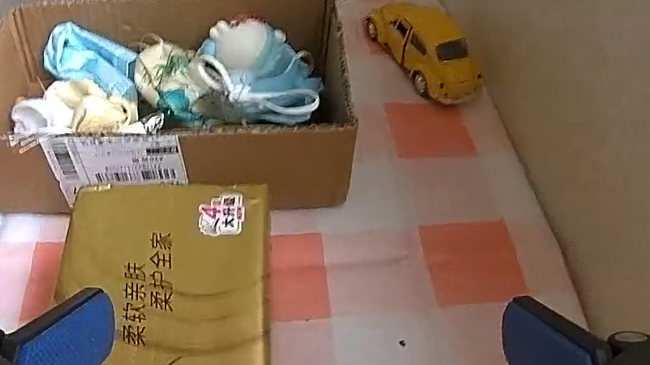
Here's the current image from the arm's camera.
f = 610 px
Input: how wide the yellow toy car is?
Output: approximately 0.052m
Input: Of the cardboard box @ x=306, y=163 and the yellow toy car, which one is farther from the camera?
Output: the yellow toy car
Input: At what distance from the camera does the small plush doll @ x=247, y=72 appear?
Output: approximately 0.323m
